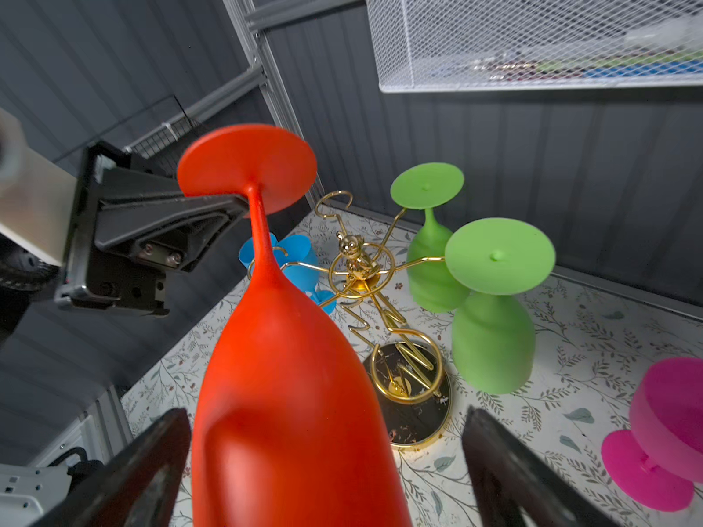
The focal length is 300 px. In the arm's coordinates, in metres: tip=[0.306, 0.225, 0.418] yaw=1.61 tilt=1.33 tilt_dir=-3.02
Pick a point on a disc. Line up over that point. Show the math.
Disc: at (499, 253)
Spot straight below the gripper: (323, 425)
Error right in the image ≈ 0.118 m
Error up in the image ≈ 0.140 m
Image right, in the arm's axes = (cos(yaw), sin(yaw)) = (cos(1.61), sin(1.61)) = (-0.039, 0.999)
Image up, in the arm's axes = (-sin(yaw), cos(yaw)) = (-0.999, -0.039)
Move = error right × image right + error up × image up = 0.118 × (-0.039, 0.999) + 0.140 × (-0.999, -0.039) = (-0.144, 0.112) m
Target = tip + move = (0.306, 0.225) + (-0.144, 0.112) = (0.162, 0.337) m
Length of the move = √((-0.144)² + 0.112²) = 0.182 m
Lined up to begin with (within 0.02 m)? 0.182 ≥ 0.02, so no
